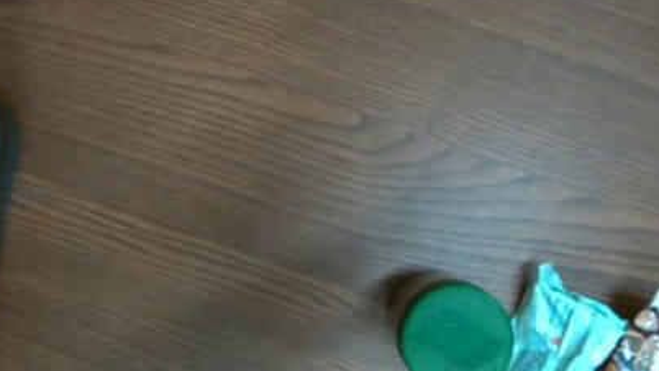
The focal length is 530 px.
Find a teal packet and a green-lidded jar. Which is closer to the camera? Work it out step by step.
Teal packet: at (569, 329), depth ~ 35.5 cm
Green-lidded jar: at (456, 327), depth ~ 30.8 cm
Depths: 30.8 < 35.5
Answer: green-lidded jar
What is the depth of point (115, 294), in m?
0.385
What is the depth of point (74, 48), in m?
0.381
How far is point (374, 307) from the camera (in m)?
0.390
